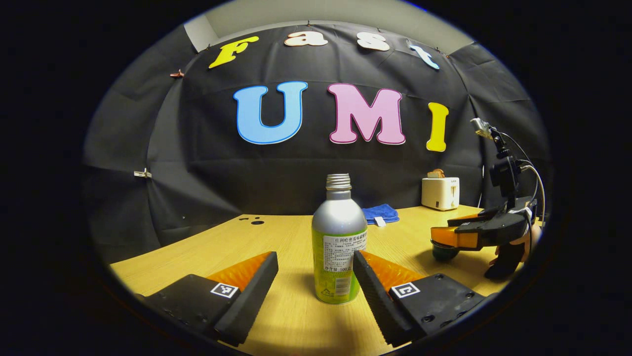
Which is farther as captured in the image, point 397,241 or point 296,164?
point 296,164

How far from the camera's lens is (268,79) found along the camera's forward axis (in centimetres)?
53.9

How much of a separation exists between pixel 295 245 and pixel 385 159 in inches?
21.60

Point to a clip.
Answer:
(143, 173)

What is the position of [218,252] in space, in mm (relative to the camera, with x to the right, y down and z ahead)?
(-237, 200, 294)

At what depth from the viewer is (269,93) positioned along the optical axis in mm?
554

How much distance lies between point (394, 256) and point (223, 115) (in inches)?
31.85

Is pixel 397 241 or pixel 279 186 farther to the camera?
pixel 279 186

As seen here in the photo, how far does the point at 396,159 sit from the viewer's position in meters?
0.657

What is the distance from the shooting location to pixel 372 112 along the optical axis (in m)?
0.588

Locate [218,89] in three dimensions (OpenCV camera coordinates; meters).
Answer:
(-0.460, -0.489, 0.526)

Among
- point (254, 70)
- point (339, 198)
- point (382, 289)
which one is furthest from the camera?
point (254, 70)

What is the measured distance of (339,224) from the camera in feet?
0.465

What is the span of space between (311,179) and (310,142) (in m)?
0.173

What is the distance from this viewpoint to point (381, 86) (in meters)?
0.561

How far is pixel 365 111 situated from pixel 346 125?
0.112 m

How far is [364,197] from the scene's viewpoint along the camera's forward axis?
68.3 centimetres

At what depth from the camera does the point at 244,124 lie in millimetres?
569
